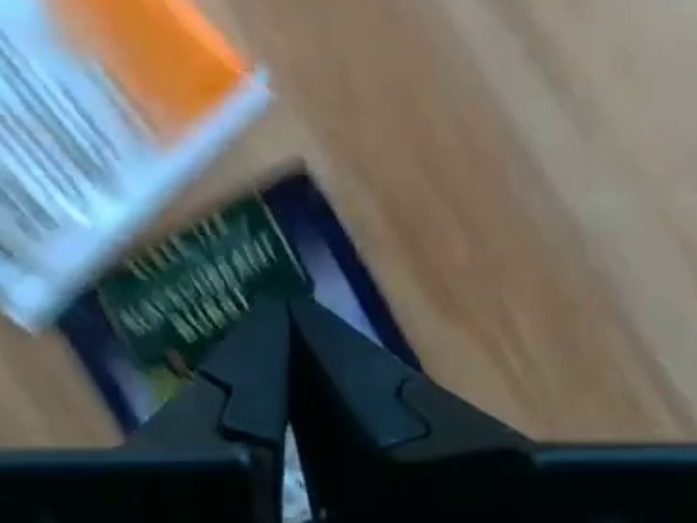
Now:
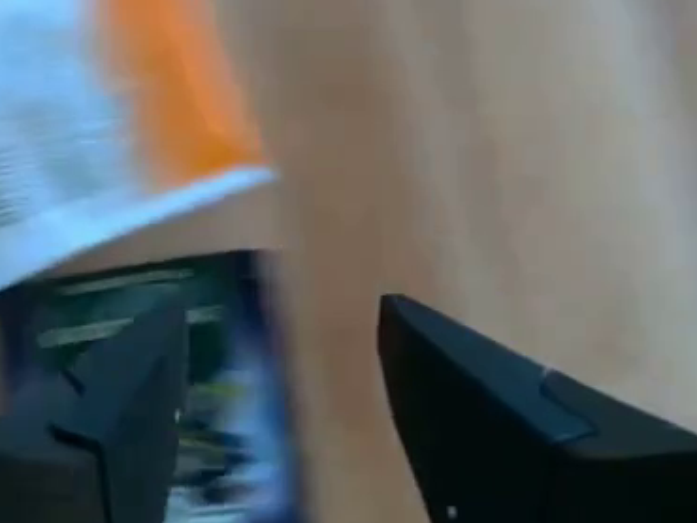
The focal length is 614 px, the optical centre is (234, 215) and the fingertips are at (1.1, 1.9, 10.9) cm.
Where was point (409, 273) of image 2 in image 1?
[468, 128]
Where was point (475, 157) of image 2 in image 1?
out of view
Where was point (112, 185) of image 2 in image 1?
[124, 155]
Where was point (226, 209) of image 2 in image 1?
[252, 135]
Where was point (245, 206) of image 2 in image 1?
[269, 125]
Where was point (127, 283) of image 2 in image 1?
[183, 246]
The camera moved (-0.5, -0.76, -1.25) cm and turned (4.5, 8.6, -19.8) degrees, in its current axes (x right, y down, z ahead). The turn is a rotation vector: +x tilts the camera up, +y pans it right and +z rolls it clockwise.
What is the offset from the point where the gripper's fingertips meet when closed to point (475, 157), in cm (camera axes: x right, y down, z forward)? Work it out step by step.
Same point in image 1: out of view, so can't triangulate
Estimated depth ≈ 13.7 cm
Right of the camera = (x - centre x) · depth / focal length = (475 - 234) · 13.7 / 614 = 5.4 cm
Down from the camera = (y - centre y) · depth / focal length = (157 - 215) · 13.7 / 614 = -1.3 cm
Offset = (right, down, depth) - fingertips = (5.4, -1.3, 13.7) - (1.1, 1.9, 10.9) = (4.3, -3.2, 2.8) cm
Would closing now pinch that exact spot? no
